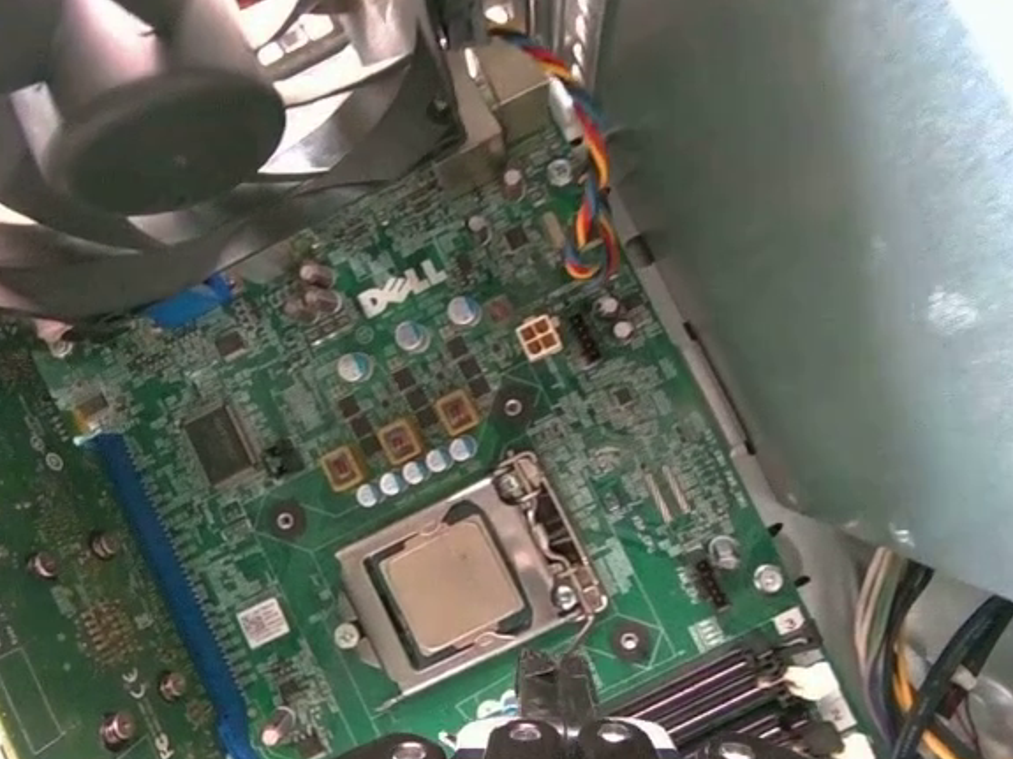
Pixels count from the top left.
At its longest, the chip near [215, 434] measures roughly 21 millimetres.
A gripper closing on the chip near [215, 434] needs an opening of about 15 millimetres.
Straight-line distance, the chip near [215, 434] to the green motherboard near [407, 397]: 58 millimetres.
Measured from the camera, the white label near [261, 622] is 206 millimetres away.
The fan near [129, 152] and the white label near [261, 622] are 149 millimetres apart.
